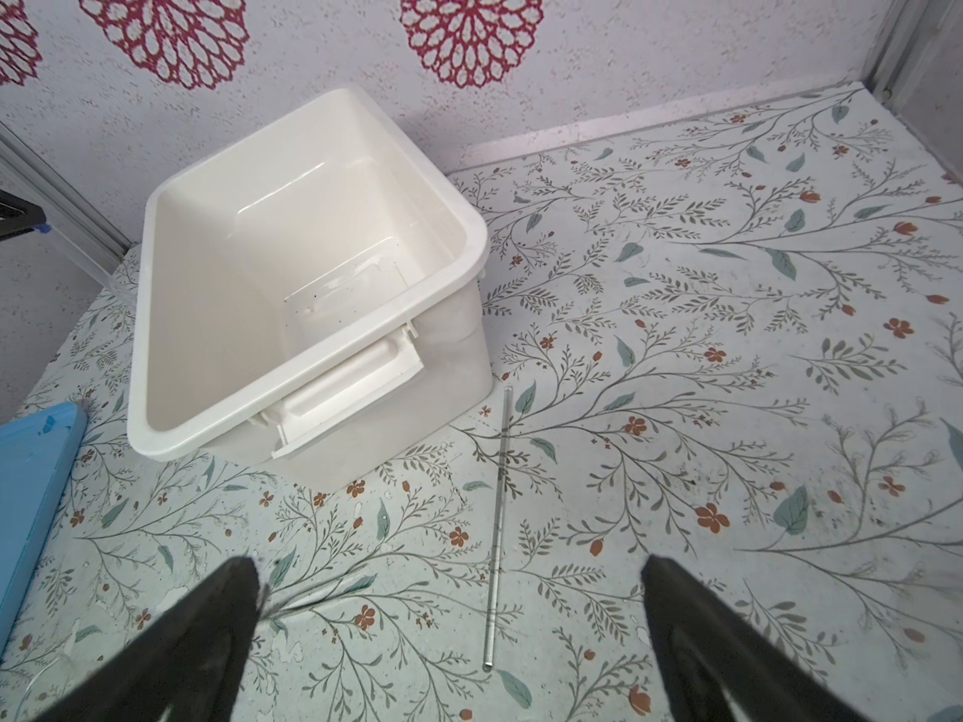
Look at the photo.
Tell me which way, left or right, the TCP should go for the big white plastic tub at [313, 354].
Left
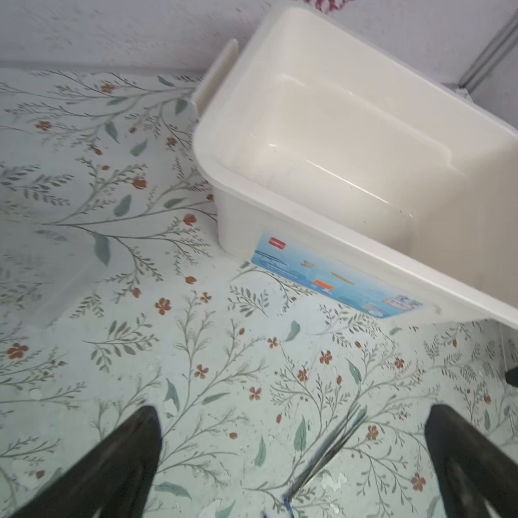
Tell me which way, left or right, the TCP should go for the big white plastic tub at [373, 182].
Right
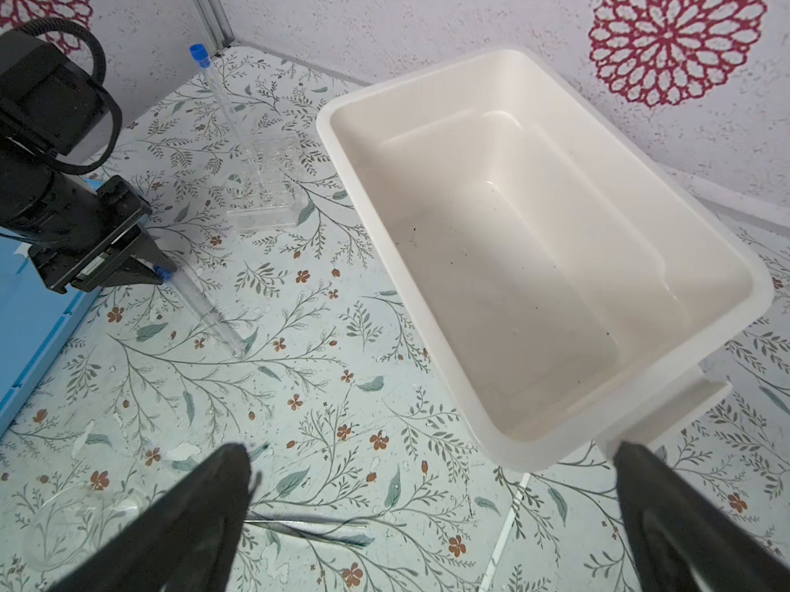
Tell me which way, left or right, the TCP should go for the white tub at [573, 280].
Right
